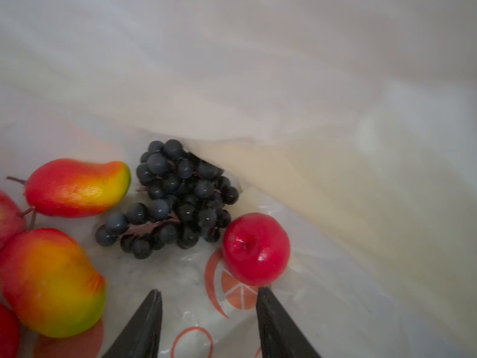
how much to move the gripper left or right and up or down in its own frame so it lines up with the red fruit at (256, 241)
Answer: Right 39 millimetres, then down 31 millimetres
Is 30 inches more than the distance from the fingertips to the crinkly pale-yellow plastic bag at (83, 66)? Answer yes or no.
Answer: Yes
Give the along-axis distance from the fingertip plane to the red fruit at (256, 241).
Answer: 70 millimetres
